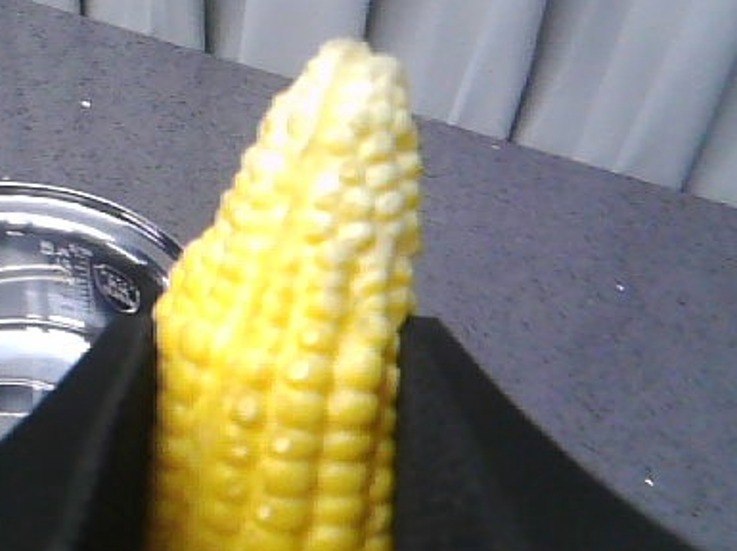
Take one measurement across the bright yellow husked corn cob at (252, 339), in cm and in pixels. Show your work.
True size ≈ 2.7 cm
Endpoints: (158, 336), (397, 345)
Size in pixels = √((397 − 158)² + (345 − 336)²) = 239 px
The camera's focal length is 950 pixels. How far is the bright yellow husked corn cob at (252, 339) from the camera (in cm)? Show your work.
Depth = focal length × true size ÷ size in pixels = 950 × 2.7 ÷ 239 = 10.7 cm
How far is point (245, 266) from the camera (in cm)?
10.5
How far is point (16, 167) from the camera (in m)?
0.653
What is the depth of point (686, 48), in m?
0.614
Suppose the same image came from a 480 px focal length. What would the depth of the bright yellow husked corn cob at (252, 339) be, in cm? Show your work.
Depth = focal length × true size ÷ size in pixels = 480 × 2.7 ÷ 239 = 5.4 cm
